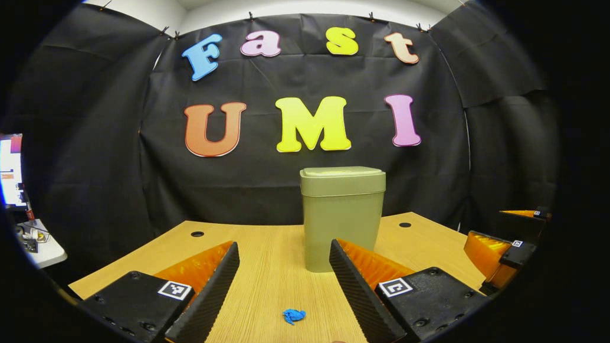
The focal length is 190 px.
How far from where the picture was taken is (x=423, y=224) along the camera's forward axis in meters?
0.625

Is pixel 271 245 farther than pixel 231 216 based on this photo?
No

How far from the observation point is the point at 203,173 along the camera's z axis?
2.427ft

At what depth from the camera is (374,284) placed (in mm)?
84

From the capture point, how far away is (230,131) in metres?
0.764

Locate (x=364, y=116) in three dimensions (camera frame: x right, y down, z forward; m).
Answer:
(0.295, -0.299, 0.855)

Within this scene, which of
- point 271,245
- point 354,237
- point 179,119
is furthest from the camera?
point 179,119

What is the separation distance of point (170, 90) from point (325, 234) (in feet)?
3.205

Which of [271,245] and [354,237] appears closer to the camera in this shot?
[354,237]

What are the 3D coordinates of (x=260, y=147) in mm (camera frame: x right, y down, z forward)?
(-191, -116, 790)

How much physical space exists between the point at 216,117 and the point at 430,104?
1.069m

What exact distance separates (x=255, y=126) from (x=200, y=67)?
0.485 meters

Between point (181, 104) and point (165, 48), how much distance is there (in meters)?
0.483

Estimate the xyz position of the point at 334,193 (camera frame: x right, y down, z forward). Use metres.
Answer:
(0.058, 0.048, 0.365)

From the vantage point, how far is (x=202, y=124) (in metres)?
0.733

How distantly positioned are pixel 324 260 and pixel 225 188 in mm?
561

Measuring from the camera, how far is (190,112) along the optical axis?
718 millimetres

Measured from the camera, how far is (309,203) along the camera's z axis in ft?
1.230

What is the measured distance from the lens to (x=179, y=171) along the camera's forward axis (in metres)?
0.711

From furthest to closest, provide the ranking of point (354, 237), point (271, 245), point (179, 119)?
point (179, 119), point (271, 245), point (354, 237)

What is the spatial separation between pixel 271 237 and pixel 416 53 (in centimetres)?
129.8

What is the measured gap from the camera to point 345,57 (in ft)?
2.684

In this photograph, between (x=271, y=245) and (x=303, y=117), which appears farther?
(x=303, y=117)
